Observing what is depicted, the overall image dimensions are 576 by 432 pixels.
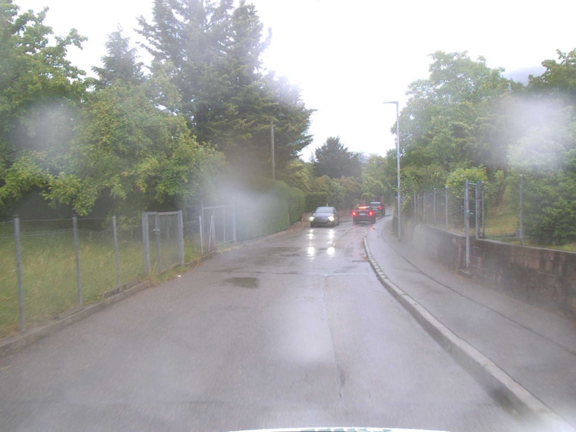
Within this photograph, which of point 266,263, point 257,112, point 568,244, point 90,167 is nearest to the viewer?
point 568,244

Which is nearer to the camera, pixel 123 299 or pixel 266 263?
pixel 123 299

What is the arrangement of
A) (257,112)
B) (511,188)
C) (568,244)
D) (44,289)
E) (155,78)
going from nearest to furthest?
1. (44,289)
2. (568,244)
3. (511,188)
4. (155,78)
5. (257,112)

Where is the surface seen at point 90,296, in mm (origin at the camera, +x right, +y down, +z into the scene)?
(-2992, 1163, 8960)

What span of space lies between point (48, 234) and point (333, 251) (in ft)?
28.5

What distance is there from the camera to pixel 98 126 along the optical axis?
650 inches

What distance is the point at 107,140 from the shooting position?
16.6 metres

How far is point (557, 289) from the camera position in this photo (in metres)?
7.77

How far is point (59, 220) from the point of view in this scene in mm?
21516

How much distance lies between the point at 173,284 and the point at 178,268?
2.78 metres

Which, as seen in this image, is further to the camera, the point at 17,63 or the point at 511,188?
the point at 17,63

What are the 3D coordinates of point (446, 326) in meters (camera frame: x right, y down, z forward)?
(1.97, 1.31, 7.16)

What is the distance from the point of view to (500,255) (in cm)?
1011

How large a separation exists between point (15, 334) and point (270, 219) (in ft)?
75.5

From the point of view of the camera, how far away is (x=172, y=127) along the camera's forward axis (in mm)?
18162

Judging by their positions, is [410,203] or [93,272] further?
[410,203]

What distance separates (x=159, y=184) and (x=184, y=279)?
5.78 meters

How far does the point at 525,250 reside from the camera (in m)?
8.96

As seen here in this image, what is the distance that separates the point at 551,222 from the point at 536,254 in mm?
1321

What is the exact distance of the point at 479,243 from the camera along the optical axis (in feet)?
37.2

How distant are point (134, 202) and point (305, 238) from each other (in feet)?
34.6

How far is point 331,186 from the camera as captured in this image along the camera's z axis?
188 ft

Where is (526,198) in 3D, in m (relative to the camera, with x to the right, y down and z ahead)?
(4.08, -0.29, 9.75)
